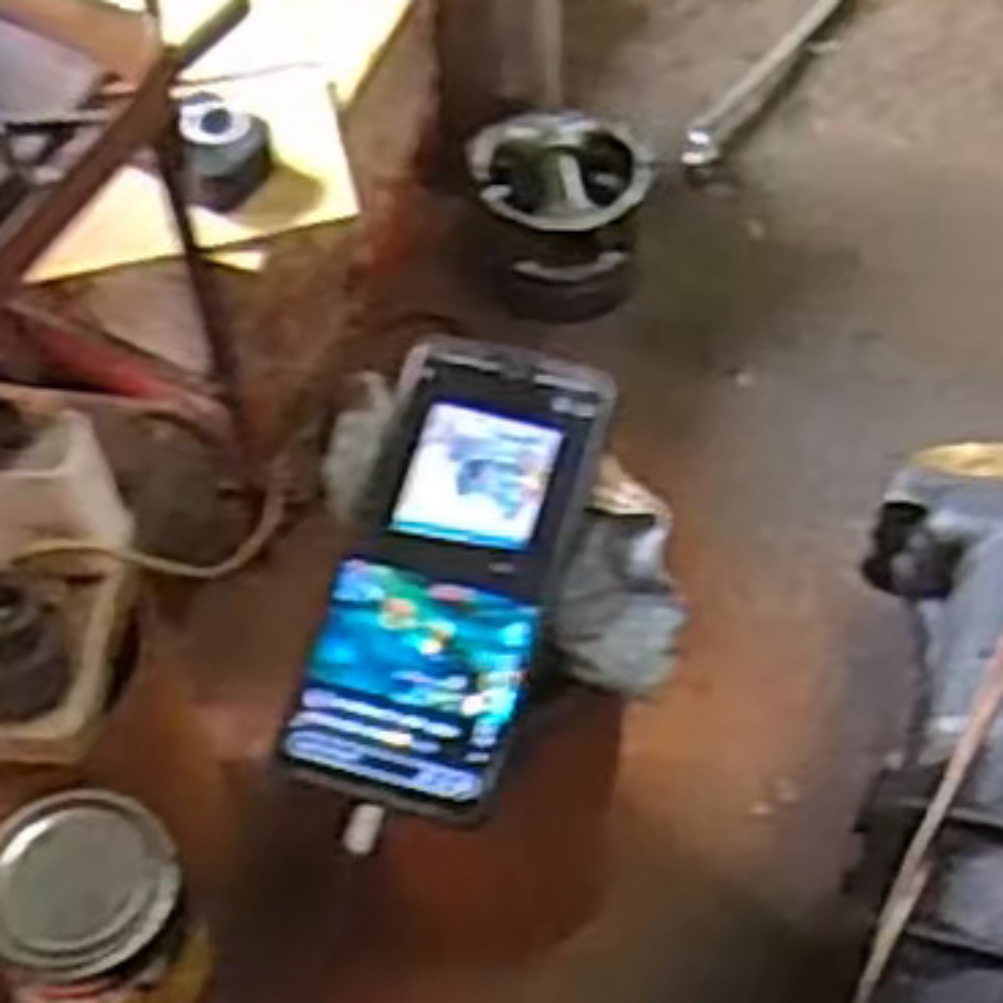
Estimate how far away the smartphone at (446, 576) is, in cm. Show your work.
Opposite edges: (517, 349), (375, 804)
Actual size across the view ≈ 16.6 cm
Size in the image = sqrt((517 - 375)^2 + (804 - 349)^2) = 477 px
Focal length ≈ 1800 px
Distance from the camera = focal length * actual size / size in the image = 1800 * 16.6 / 477 = 62.6 cm
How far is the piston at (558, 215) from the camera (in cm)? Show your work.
Opposite edges: (560, 108), (558, 323)
Actual size across the view ≈ 11.8 cm
Size in the image = sqrt((560 - 558)^2 + (323 - 108)^2) = 215 px
Distance from the camera = focal length * actual size / size in the image = 1800 * 11.8 / 215 = 98.8 cm
